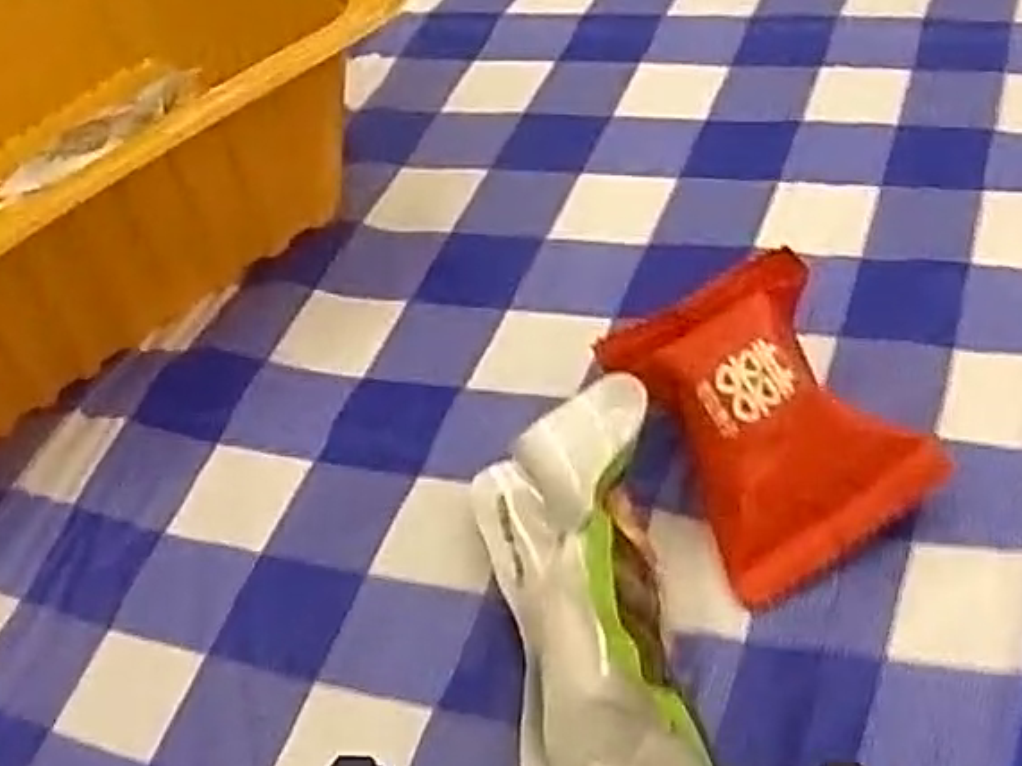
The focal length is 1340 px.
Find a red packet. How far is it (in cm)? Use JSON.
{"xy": [799, 478], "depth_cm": 25.6}
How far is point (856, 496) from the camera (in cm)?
25.6
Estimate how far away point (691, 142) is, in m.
0.360
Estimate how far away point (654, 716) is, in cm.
22.0
